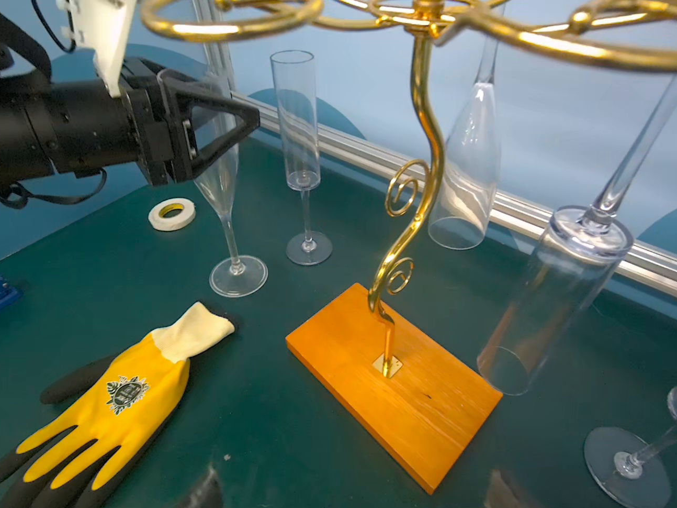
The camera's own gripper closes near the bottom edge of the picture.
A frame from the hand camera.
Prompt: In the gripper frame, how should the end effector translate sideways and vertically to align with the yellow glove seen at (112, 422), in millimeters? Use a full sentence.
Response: The in-plane displacement from the gripper axis to the yellow glove seen at (112, 422) amounts to 230 mm left and 170 mm down.

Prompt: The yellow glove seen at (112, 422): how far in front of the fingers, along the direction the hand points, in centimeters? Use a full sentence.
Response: Only counting the approach direction, the yellow glove seen at (112, 422) is forward of the fingertip plane by 19.0 cm.

